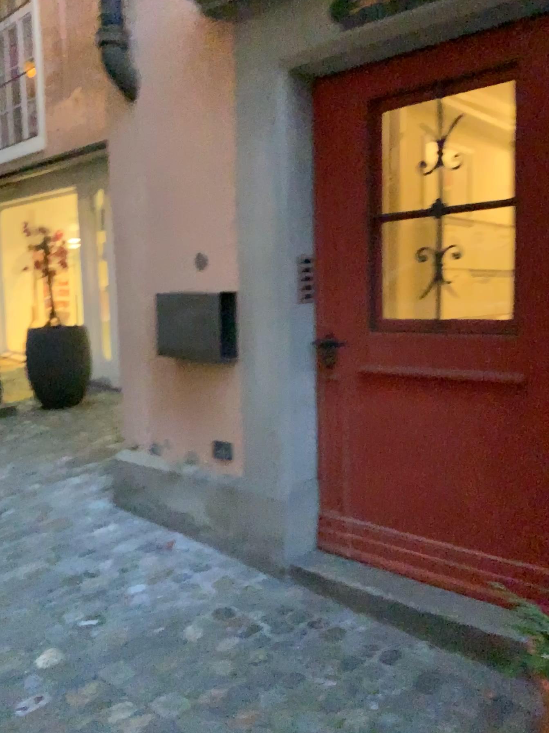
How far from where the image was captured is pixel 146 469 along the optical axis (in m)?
3.15

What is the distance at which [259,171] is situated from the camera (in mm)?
2522

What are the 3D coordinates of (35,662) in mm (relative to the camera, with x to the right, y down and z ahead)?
(-740, 917, 2043)

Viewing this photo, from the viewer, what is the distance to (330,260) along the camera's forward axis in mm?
2594

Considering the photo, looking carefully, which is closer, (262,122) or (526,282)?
(526,282)

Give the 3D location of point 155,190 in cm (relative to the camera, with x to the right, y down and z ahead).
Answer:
(-54, -80, 295)

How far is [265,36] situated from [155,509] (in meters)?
2.09

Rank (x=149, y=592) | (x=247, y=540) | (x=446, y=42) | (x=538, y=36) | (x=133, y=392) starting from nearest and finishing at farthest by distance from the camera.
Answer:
(x=538, y=36) < (x=446, y=42) < (x=149, y=592) < (x=247, y=540) < (x=133, y=392)

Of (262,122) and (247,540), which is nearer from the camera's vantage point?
(262,122)

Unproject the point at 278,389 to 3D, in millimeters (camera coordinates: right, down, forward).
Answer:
(14, 91, 2576)

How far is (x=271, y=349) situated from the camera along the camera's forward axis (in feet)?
8.44

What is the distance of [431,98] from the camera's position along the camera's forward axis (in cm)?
226

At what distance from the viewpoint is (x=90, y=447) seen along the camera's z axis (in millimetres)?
4170

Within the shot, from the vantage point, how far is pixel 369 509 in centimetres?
258

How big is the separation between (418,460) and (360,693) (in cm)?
82

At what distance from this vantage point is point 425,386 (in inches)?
93.0

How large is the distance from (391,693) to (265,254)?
1566 mm

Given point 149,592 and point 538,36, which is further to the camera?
point 149,592

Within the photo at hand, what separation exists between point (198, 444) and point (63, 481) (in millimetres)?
1079

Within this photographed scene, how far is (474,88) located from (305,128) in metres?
0.69

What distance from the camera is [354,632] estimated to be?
7.32 feet

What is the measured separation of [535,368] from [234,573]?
1401 millimetres

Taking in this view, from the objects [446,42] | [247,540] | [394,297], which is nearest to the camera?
[446,42]
